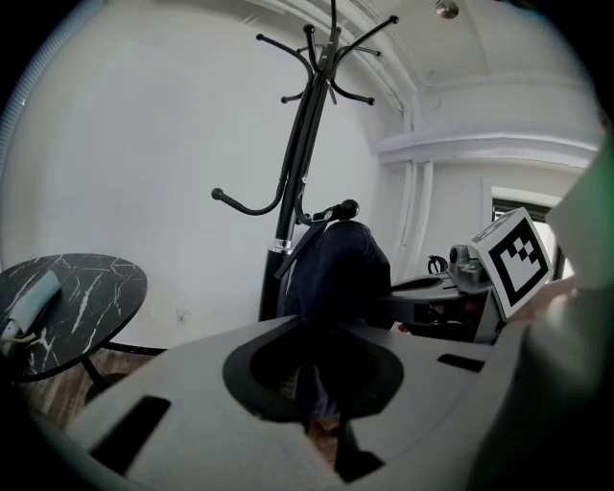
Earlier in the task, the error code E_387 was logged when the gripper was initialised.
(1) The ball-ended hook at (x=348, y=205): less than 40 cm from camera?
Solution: yes
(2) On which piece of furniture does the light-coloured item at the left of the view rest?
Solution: On the round table.
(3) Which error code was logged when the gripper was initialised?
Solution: The error code logged was E_387.
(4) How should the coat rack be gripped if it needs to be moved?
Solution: Firmly by its central pole.
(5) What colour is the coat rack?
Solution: The coat rack is black.
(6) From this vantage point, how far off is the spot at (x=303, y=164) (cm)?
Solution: approximately 22.9 cm
